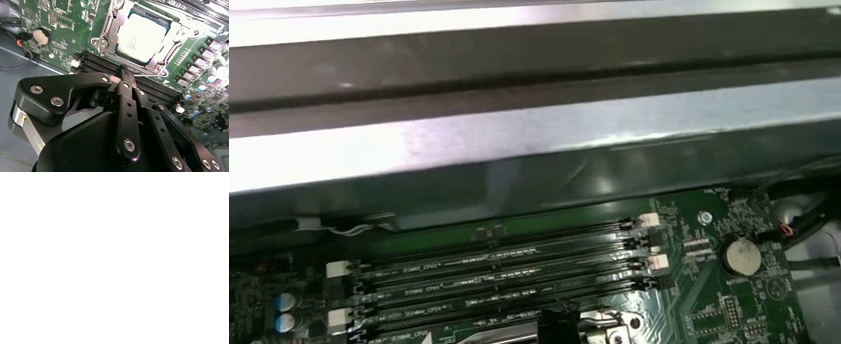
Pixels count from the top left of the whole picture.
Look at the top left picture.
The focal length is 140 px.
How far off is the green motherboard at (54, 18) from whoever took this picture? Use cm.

Roughly 16.5 cm from the viewpoint.

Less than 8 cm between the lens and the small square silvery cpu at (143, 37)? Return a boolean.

False

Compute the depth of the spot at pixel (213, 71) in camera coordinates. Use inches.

6.3 in from the camera.

